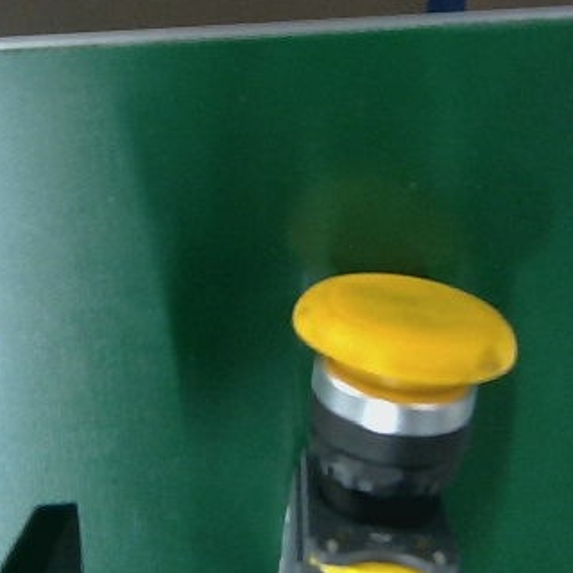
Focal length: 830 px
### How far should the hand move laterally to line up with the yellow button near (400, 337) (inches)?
From here, 0.5 in to the right.

